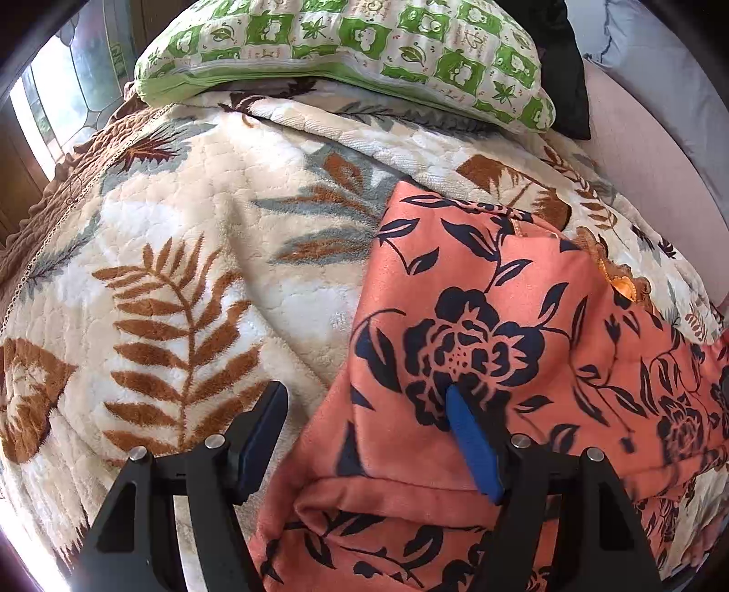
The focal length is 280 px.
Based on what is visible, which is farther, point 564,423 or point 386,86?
point 386,86

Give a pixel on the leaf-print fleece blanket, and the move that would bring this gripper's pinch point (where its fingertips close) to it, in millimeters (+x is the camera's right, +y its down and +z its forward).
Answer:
(182, 273), offset (-108, -58, 10)

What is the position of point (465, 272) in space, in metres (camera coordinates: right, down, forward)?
(0.053, -0.021, 0.137)

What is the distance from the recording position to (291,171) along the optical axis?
18.3 centimetres

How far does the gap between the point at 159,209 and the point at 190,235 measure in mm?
58

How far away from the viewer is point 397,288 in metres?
0.126

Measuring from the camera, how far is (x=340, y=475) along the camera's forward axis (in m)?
0.103

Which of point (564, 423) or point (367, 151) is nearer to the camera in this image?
point (564, 423)

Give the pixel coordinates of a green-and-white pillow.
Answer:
[346, 50]

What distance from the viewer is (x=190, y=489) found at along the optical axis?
53 mm

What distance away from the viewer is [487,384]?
12.4 centimetres

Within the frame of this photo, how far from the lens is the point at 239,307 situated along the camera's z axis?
0.441ft

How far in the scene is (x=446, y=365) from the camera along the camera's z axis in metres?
0.125

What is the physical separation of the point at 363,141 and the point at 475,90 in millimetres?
129

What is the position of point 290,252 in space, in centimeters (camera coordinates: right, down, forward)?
(-4.2, -3.5, 15.7)

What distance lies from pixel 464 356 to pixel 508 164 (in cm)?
23.2

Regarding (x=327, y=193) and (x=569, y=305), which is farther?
(x=327, y=193)

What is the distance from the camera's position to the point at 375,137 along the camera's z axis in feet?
0.651

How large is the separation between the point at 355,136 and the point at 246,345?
0.185 meters
